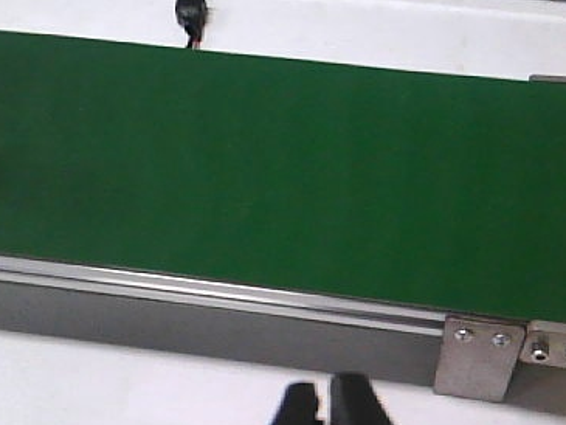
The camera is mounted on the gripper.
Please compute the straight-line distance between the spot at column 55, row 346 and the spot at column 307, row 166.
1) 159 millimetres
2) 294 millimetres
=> 1
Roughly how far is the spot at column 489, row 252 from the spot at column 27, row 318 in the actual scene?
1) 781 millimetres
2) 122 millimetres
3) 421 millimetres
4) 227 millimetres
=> 4
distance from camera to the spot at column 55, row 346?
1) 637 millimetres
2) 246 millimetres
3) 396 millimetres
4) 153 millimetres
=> 3
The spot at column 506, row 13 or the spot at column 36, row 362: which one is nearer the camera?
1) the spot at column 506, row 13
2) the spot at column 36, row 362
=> 2
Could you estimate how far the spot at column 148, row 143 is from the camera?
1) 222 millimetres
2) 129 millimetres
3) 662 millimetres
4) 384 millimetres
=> 4
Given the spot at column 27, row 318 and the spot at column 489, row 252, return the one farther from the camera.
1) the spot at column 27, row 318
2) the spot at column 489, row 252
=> 1
